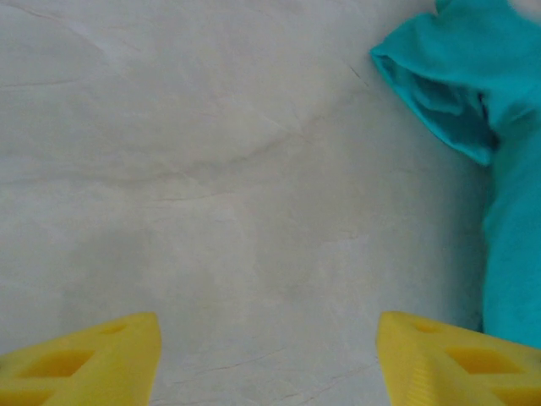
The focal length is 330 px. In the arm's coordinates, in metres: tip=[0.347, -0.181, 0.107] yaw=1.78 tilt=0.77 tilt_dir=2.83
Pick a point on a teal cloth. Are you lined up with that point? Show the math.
Teal cloth: pixel (462, 65)
Where the gripper would land if lowered straight down: (195, 302)
Gap right in the image: about 0.150 m
Gap up in the image: about 0.142 m
Image right, in the arm's axes = (cos(yaw), sin(yaw)) = (cos(1.78), sin(1.78)) = (-0.208, 0.978)
Image up, in the arm's axes = (-sin(yaw), cos(yaw)) = (-0.978, -0.208)
Move = gap right * image right + gap up * image up = 0.150 * (-0.208, 0.978) + 0.142 * (-0.978, -0.208) = (-0.170, 0.117) m
Target = tip + move = (0.347, -0.181) + (-0.170, 0.117) = (0.177, -0.064) m
Distance to move = sqrt((-0.170)^2 + 0.117^2) = 0.206 m
Lined up (within 0.02 m)? 0.206 >= 0.02, so no
